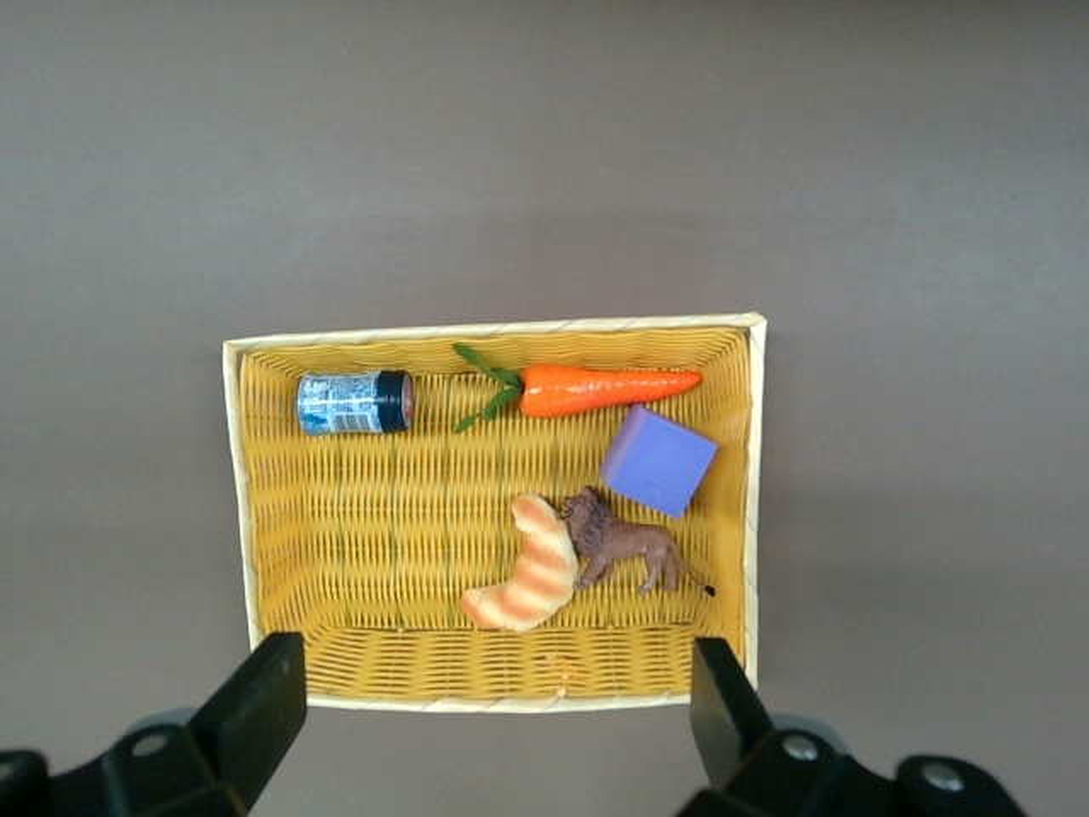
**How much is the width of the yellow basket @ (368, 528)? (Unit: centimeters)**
37.9

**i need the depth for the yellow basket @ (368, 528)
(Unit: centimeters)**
54.6

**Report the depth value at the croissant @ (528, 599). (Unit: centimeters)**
51.8

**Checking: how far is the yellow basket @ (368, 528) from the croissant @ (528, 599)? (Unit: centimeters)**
14.6

